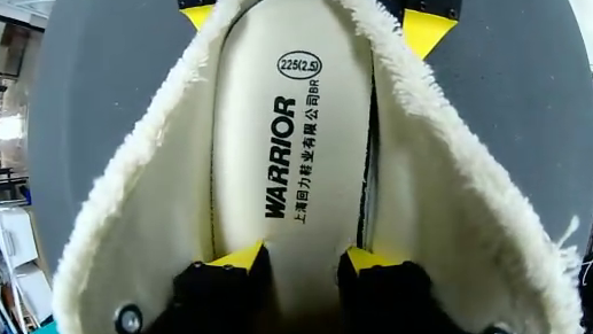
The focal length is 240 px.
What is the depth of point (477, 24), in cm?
9.5
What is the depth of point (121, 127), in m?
0.135
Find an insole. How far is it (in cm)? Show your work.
Location: (295, 75)
Edges: (213, 186), (363, 194)
Apparent size = √((363 - 213)² + (194 - 186)²) = 150 px
Real size ≈ 6.2 cm
Depth = focal length · real size / apparent size = 240 · 6.2 / 150 = 9.9 cm
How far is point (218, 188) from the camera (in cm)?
9.7
